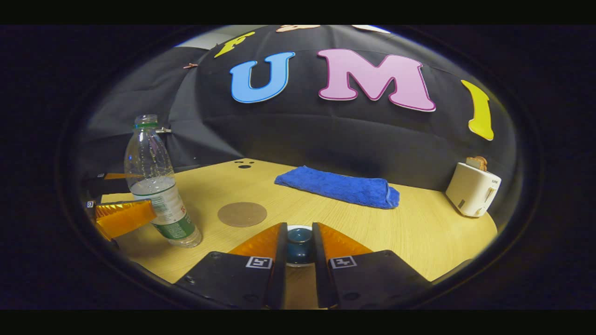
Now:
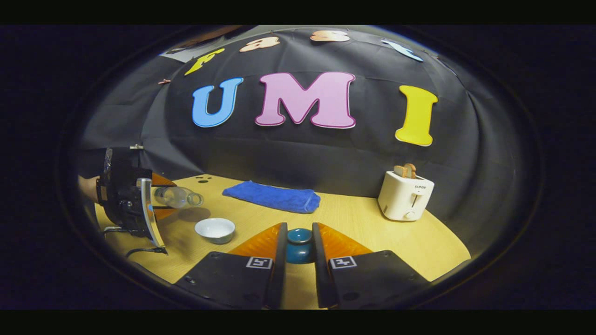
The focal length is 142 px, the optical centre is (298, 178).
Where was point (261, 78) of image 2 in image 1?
[319, 52]
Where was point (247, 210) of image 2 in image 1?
[320, 202]
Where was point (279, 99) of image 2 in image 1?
[348, 73]
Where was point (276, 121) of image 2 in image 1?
[346, 95]
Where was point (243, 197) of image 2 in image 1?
[305, 187]
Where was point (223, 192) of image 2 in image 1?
[276, 180]
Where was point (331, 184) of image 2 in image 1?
[400, 174]
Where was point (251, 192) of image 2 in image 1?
[313, 180]
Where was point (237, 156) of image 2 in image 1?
[291, 135]
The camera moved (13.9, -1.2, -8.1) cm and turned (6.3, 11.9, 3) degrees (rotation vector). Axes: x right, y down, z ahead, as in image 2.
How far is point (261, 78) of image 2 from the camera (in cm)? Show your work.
In image 1: (319, 52)
Lens distortion: too large to triangulate
Depth by eye ≈ 40.9 cm
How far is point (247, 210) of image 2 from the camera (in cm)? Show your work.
In image 1: (320, 202)
Lens distortion: too large to triangulate
Depth by eye ≈ 39.6 cm
